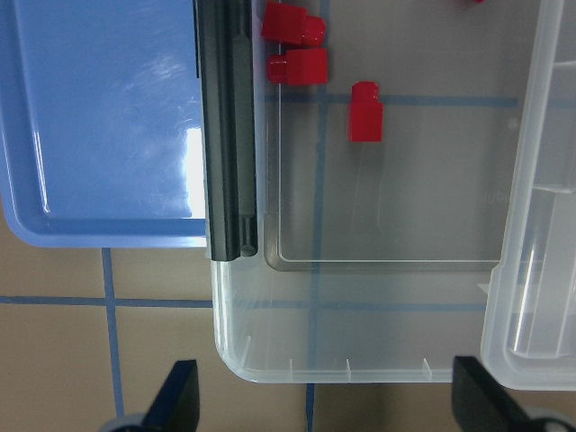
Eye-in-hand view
How far back from the lens is the spot at pixel 270,58? Answer: approximately 41.9cm
How far back from the lens is the spot at pixel 503,147? Answer: approximately 46.5cm
How far back from the lens is the spot at pixel 384,26? Answer: approximately 42.7cm
How far back from the lens is the spot at pixel 450,51? Answer: approximately 43.5cm
How far back from the lens is the spot at pixel 11,330? Answer: approximately 52.8cm
